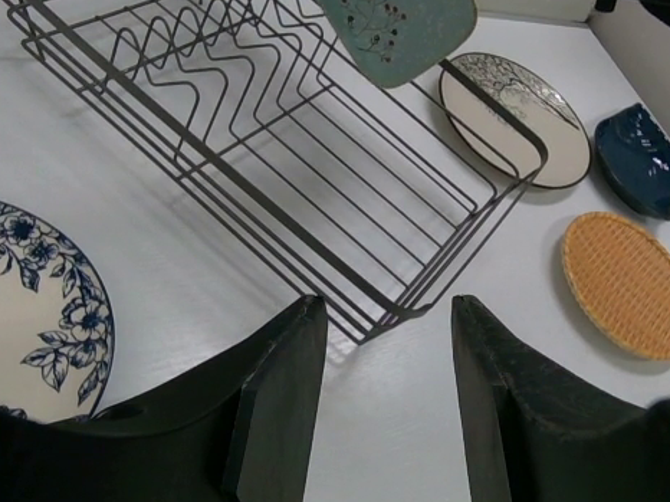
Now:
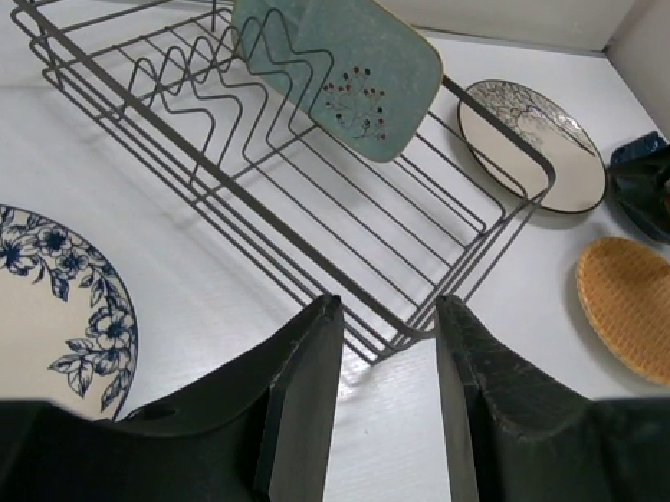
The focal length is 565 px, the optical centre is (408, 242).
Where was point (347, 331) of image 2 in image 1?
[335, 313]
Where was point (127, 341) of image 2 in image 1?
[103, 332]
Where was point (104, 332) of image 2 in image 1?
[78, 324]
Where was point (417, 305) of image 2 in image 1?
[406, 285]
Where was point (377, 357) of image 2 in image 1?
[364, 337]
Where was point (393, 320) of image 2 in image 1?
[381, 300]
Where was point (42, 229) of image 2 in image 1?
[8, 217]
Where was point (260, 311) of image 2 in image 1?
[248, 291]
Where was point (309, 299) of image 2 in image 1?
[297, 282]
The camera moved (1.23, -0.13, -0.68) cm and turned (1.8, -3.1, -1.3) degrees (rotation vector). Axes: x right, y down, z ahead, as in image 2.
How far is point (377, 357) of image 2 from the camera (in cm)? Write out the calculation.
In image 1: (364, 337)
Lens distortion: small
With the camera's turn undone = (364, 337) rotated by (-1.8, 3.1, 1.3) degrees = (392, 354)
Shift in x = 392 - 377 = 15 px
Pixels from centre = 392 - 408 = -16 px
Depth = (focal length · move right - pixels from centre · move ahead) / shift = (565 · 1.23 - (-16) · (-0.68)) / 15 = (694.95 - 10.88) / 15 = 684.07 / 15 = 45.6 cm
